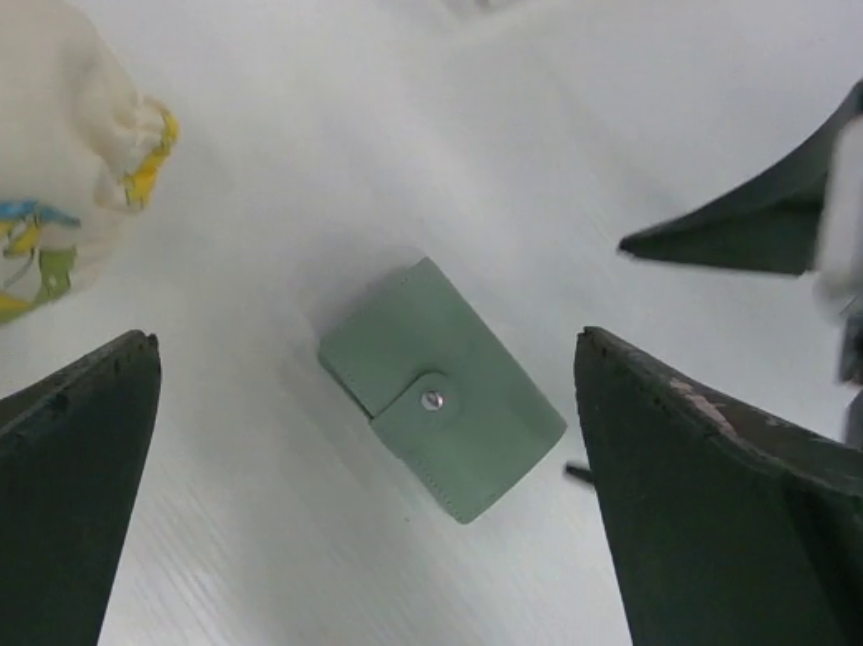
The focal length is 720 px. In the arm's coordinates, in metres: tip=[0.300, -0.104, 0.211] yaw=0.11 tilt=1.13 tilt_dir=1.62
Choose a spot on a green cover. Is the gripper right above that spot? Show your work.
Green cover: pixel (416, 347)
Where the gripper would land: (316, 392)
Gap right in the image ≈ 0.043 m
Gap up in the image ≈ 0.018 m
Image right, in the arm's axes = (cos(yaw), sin(yaw)) = (cos(0.11), sin(0.11)) = (0.994, 0.110)
Image up, in the arm's axes = (-sin(yaw), cos(yaw)) = (-0.110, 0.994)
Move = gap right * image right + gap up * image up = 0.043 * (0.994, 0.110) + 0.018 * (-0.110, 0.994) = (0.041, 0.023) m
Goal = tip + move = (0.300, -0.104) + (0.041, 0.023) = (0.341, -0.081) m
Length of the move = sqrt(0.041^2 + 0.023^2) = 0.047 m
Lined up (within 0.02 m)? 0.047 >= 0.02, so no
